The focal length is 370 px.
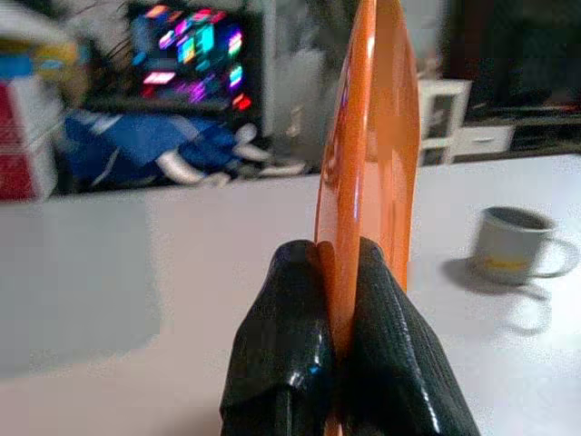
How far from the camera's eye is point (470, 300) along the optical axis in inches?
16.37

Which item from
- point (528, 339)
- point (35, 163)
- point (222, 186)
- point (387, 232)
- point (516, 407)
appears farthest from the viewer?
point (222, 186)

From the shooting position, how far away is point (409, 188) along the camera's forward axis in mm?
204

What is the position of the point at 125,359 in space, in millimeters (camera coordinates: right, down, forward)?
(-137, 116, 304)

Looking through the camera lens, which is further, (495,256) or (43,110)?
(43,110)

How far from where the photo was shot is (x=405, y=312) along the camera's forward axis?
2.38 inches

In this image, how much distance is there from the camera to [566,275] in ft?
1.555

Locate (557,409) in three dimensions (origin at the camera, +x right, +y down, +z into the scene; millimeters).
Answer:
(207, 149, 287)

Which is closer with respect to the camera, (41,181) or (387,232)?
(387,232)

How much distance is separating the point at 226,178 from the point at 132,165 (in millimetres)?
188

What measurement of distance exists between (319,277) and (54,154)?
822 mm

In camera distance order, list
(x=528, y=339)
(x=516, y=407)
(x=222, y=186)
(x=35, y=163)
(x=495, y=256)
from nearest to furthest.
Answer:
(x=516, y=407) → (x=528, y=339) → (x=495, y=256) → (x=35, y=163) → (x=222, y=186)

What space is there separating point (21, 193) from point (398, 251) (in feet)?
2.135

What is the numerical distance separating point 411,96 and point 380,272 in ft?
0.471

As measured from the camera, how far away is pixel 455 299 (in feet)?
1.364

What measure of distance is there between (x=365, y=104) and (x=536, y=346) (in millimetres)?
387

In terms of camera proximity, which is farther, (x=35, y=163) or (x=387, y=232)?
(x=35, y=163)

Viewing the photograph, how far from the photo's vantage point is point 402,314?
6.0 cm

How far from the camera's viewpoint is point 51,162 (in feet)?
2.336

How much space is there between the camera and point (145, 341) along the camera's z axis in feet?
1.063

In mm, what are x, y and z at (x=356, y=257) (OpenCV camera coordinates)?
(11, 7, 64)

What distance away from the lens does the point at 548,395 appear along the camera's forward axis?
298 mm

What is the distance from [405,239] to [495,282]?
0.316 meters
